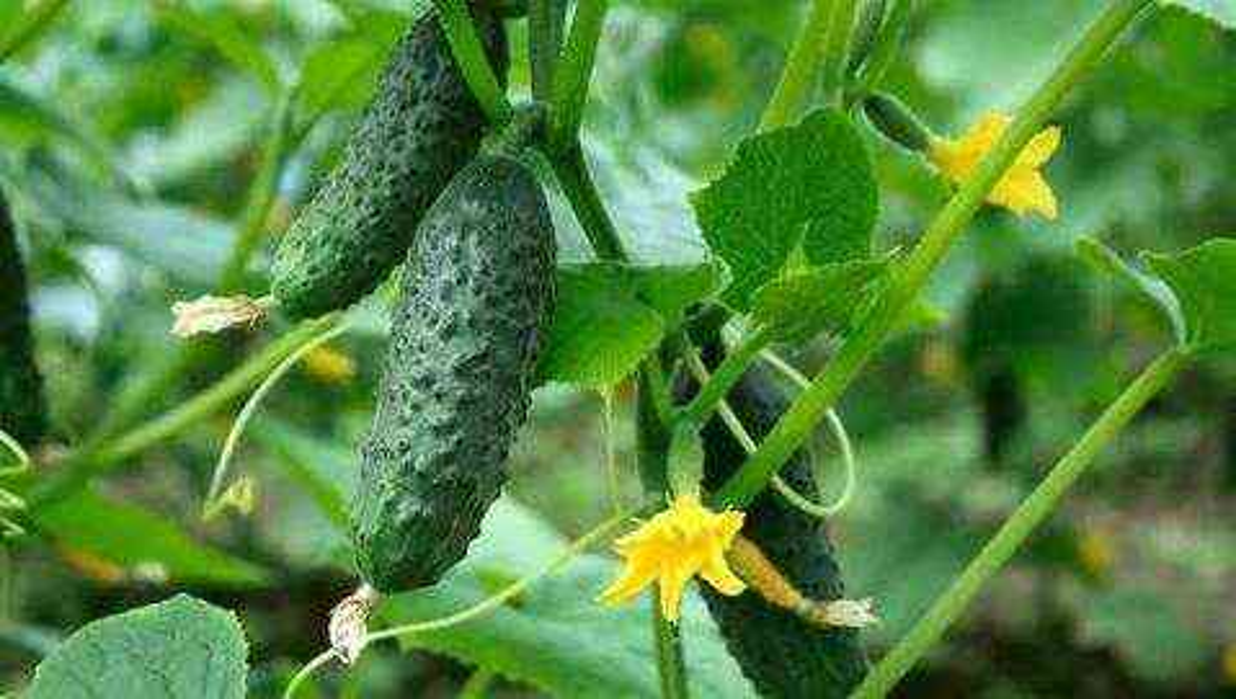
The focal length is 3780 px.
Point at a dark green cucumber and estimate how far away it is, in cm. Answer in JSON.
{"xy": [452, 372], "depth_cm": 85.0}
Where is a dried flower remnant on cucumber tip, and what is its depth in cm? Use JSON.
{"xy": [790, 594], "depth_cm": 91.2}
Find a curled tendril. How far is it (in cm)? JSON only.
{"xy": [752, 444], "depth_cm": 92.3}
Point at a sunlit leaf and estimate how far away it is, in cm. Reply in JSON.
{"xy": [790, 202], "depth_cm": 88.2}
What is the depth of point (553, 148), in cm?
90.0
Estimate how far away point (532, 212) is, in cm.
86.7
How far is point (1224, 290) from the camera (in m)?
0.94
